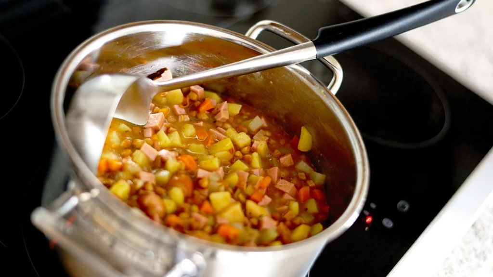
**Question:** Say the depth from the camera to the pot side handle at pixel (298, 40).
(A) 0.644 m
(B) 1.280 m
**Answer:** A

